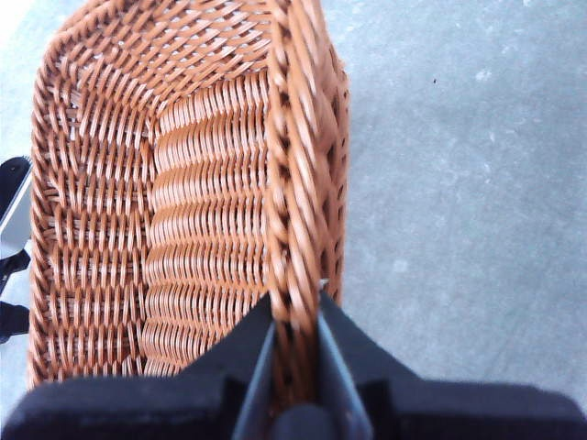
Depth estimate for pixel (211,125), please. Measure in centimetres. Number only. 24.6
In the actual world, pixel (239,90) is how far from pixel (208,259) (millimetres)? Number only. 97
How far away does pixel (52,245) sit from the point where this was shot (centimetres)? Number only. 24.0
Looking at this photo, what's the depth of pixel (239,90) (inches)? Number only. 9.2
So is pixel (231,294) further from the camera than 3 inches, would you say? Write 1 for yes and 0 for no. 1
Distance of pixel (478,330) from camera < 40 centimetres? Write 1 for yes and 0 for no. 1
